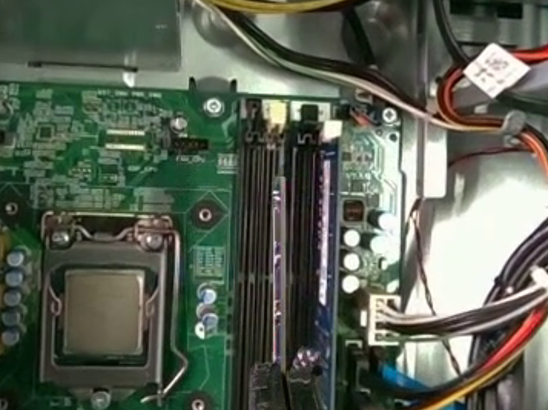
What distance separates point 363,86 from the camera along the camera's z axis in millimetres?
245

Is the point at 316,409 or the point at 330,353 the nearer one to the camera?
the point at 316,409

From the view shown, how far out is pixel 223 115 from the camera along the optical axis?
0.799 feet

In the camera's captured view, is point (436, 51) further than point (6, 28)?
Yes

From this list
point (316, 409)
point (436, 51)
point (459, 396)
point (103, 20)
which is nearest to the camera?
point (316, 409)

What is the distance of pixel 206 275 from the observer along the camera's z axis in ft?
0.806

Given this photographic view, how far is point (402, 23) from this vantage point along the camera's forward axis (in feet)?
0.863

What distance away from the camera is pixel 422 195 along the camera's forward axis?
0.263 m

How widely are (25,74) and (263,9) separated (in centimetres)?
9.9

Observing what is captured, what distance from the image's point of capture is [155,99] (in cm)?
24.0

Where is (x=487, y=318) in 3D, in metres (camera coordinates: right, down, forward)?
(0.071, 0.038, 0.210)

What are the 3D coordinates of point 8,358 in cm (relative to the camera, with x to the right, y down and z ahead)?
(-10.3, 5.9, 23.5)

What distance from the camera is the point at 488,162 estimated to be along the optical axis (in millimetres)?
277

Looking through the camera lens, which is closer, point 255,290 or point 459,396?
point 459,396

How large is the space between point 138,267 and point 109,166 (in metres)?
0.041

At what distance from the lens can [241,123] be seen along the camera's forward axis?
9.55 inches

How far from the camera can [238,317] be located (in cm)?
24.5

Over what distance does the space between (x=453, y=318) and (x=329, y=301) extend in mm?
47

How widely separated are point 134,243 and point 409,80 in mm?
136

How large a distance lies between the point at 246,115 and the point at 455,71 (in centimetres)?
8.2

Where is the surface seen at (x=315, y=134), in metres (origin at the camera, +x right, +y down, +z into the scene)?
(0.016, -0.028, 0.235)

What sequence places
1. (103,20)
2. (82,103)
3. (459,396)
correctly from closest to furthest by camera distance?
(103,20) < (459,396) < (82,103)

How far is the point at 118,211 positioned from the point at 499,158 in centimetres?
16.9
